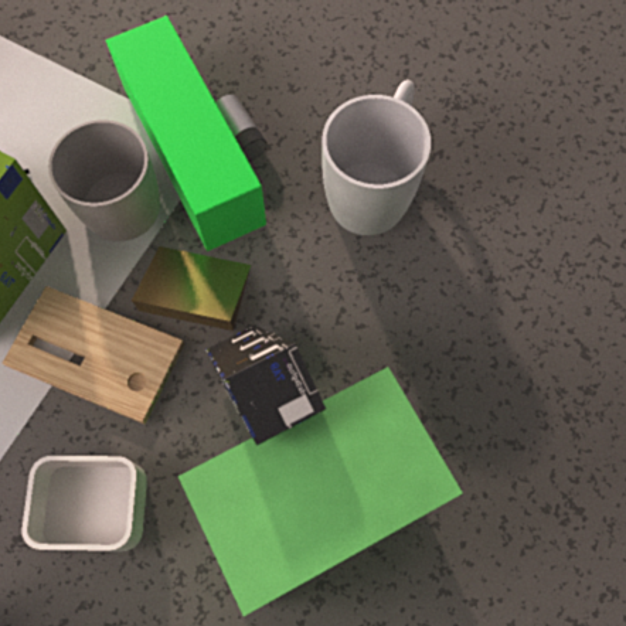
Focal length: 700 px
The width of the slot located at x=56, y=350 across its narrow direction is 9 mm.
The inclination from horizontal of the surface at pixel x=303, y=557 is 0 degrees.
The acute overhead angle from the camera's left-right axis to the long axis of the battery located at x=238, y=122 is 59 degrees.
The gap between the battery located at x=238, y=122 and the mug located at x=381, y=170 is 60 mm.
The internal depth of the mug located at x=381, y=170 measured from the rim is 77 mm.
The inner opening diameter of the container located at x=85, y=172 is 67 mm.
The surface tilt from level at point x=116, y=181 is 1 degree.
